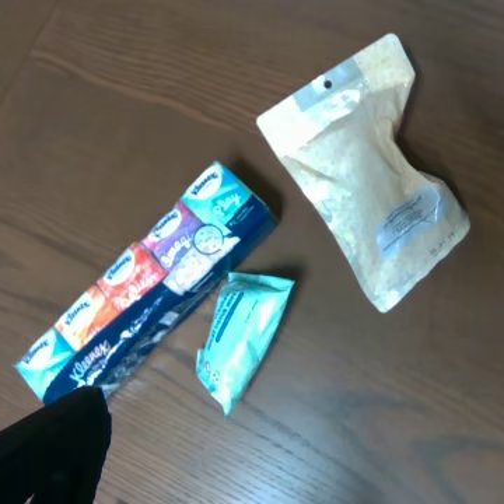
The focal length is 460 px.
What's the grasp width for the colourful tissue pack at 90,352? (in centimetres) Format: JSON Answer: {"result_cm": 8.0}
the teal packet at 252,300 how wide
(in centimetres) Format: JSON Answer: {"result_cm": 5.2}
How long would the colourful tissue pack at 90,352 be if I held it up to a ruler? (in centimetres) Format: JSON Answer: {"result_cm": 26.2}
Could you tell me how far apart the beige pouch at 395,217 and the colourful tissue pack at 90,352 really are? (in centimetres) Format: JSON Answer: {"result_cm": 29.3}
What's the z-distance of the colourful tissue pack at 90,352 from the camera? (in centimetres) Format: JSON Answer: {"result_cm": 40.1}
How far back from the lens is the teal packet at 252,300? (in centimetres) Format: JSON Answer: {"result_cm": 39.5}
